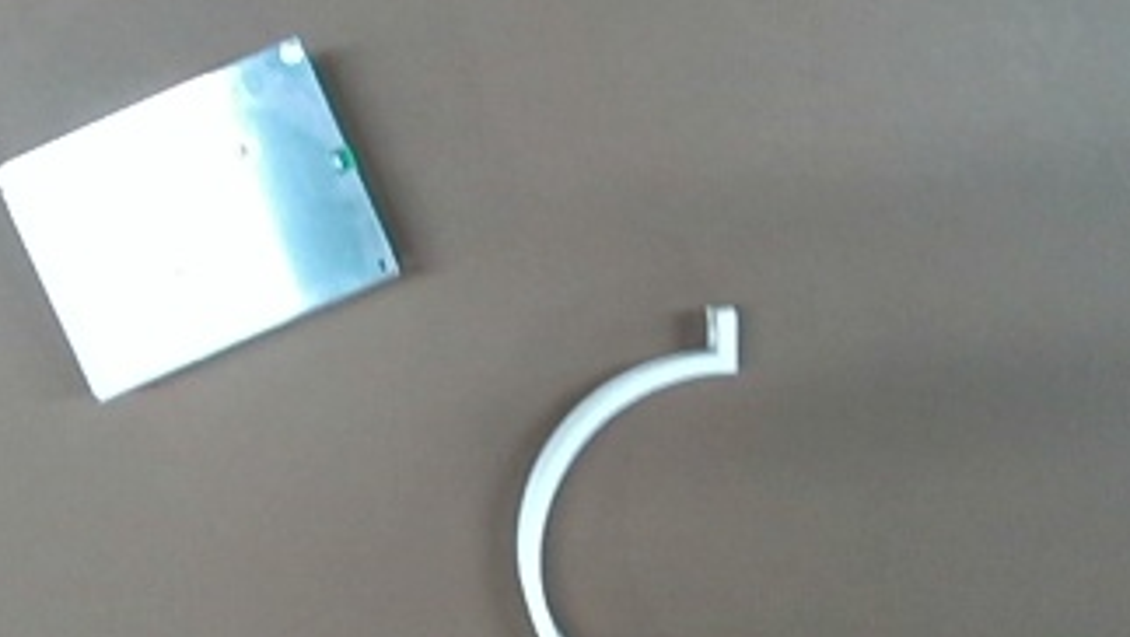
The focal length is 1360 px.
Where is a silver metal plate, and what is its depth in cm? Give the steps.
Pixel: (197, 218)
Edges: (48, 284), (350, 154)
Size in the image = sqrt((350 - 48)^2 + (284 - 154)^2) = 329 px
Real size ≈ 12.8 cm
Depth = focal length * real size / size in the image = 1360 * 12.8 / 329 = 52.9 cm
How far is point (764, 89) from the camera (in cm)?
55.5
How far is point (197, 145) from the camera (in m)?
0.523
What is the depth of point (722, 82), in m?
0.555
